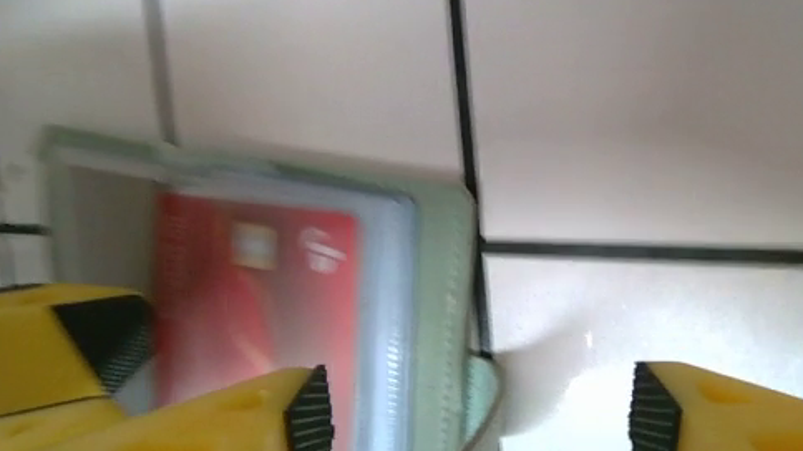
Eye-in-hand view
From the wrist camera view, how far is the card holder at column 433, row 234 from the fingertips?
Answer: roughly 63 mm
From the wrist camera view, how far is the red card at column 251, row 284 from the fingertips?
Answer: roughly 101 mm
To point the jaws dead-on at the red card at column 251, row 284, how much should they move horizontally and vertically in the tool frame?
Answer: left: 60 mm, then down: 36 mm
